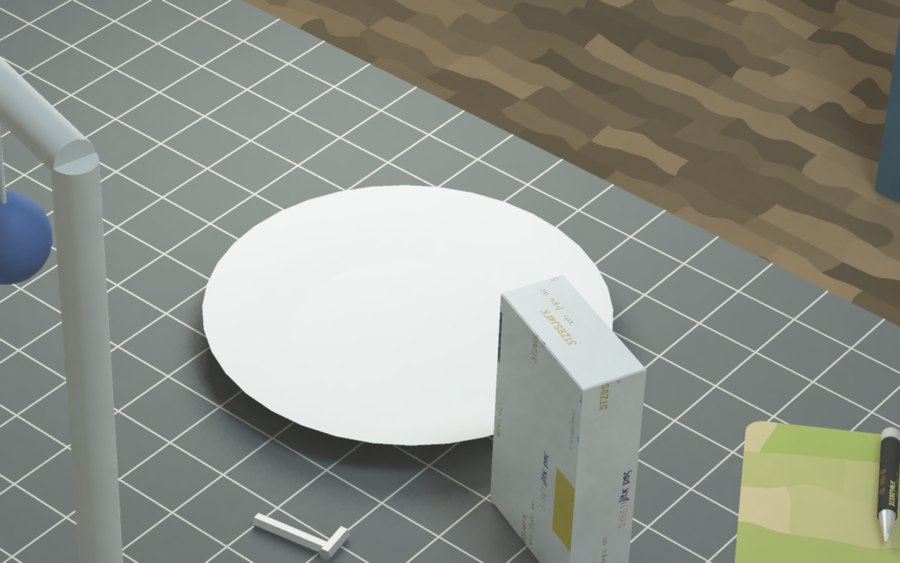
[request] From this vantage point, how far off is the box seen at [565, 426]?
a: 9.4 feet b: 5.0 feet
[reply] b
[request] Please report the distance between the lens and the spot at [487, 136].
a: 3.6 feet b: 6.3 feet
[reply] b
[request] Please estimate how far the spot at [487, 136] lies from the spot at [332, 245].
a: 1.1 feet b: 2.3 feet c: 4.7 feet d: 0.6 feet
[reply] d
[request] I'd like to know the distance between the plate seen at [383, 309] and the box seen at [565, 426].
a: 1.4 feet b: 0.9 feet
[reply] b
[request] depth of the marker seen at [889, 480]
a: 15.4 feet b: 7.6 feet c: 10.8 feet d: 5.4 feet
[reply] d
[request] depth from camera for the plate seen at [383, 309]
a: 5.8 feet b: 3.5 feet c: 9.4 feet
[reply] a
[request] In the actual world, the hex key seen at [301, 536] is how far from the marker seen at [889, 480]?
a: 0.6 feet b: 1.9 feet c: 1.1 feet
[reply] c
